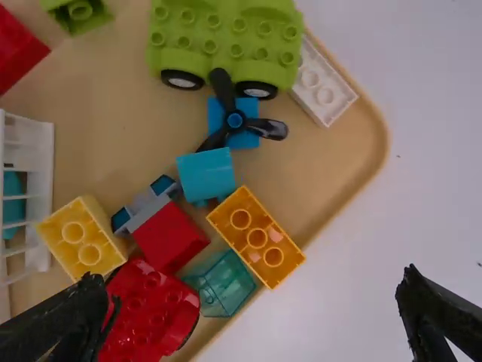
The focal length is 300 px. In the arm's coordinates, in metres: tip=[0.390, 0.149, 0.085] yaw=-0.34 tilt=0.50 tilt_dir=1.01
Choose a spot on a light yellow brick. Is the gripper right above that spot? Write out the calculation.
Light yellow brick: at (80, 240)
Where the gripper would land: (231, 243)
Offset right in the image ≈ -0.091 m
Offset up in the image ≈ 0.004 m
Image right, in the arm's axes = (cos(yaw), sin(yaw)) = (cos(-0.34), sin(-0.34)) = (0.943, -0.333)
Image up, in the arm's axes = (-sin(yaw), cos(yaw)) = (0.333, 0.943)
Move = offset right * image right + offset up * image up = -0.091 * (0.943, -0.333) + 0.004 * (0.333, 0.943) = (-0.084, 0.034) m
New position = tip + move = (0.390, 0.149) + (-0.084, 0.034) = (0.306, 0.183) m
Distance to move = sqrt((-0.084)^2 + 0.034^2) = 0.091 m
Lined up (within 0.02 m)? 0.091 >= 0.02, so no
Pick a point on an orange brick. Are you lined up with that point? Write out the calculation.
Orange brick: at (257, 236)
Where the gripper would land: (231, 243)
Offset right in the image ≈ 0.016 m
Offset up in the image ≈ 0.003 m
Image right, in the arm's axes = (cos(yaw), sin(yaw)) = (cos(-0.34), sin(-0.34)) = (0.943, -0.333)
Image up, in the arm's axes = (-sin(yaw), cos(yaw)) = (0.333, 0.943)
Move = offset right * image right + offset up * image up = 0.016 * (0.943, -0.333) + 0.003 * (0.333, 0.943) = (0.016, -0.002) m
New position = tip + move = (0.390, 0.149) + (0.016, -0.002) = (0.406, 0.147) m
Distance to move = sqrt(0.016^2 + (-0.002)^2) = 0.016 m
Lined up (within 0.02 m)? 0.016 < 0.02, so yes
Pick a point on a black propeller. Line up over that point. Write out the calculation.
Black propeller: at (234, 120)
Where the gripper would land: (231, 243)
Offset right in the image ≈ 0.002 m
Offset up in the image ≈ 0.076 m
Image right, in the arm's axes = (cos(yaw), sin(yaw)) = (cos(-0.34), sin(-0.34)) = (0.943, -0.333)
Image up, in the arm's axes = (-sin(yaw), cos(yaw)) = (0.333, 0.943)
Move = offset right * image right + offset up * image up = 0.002 * (0.943, -0.333) + 0.076 * (0.333, 0.943) = (0.027, 0.071) m
New position = tip + move = (0.390, 0.149) + (0.027, 0.071) = (0.417, 0.220) m
Distance to move = sqrt(0.027^2 + 0.071^2) = 0.076 m
Lined up before moving (within 0.02 m)? 0.076 >= 0.02, so no
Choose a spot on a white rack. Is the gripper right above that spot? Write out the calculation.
White rack: at (42, 193)
Where the gripper would land: (231, 243)
Offset right in the image ≈ -0.122 m
Offset up in the image ≈ 0.032 m
Image right, in the arm's axes = (cos(yaw), sin(yaw)) = (cos(-0.34), sin(-0.34)) = (0.943, -0.333)
Image up, in the arm's axes = (-sin(yaw), cos(yaw)) = (0.333, 0.943)
Move = offset right * image right + offset up * image up = -0.122 * (0.943, -0.333) + 0.032 * (0.333, 0.943) = (-0.104, 0.071) m
New position = tip + move = (0.390, 0.149) + (-0.104, 0.071) = (0.286, 0.220) m
Distance to move = sqrt((-0.104)^2 + 0.071^2) = 0.126 m
Lined up (within 0.02 m)? 0.126 >= 0.02, so no
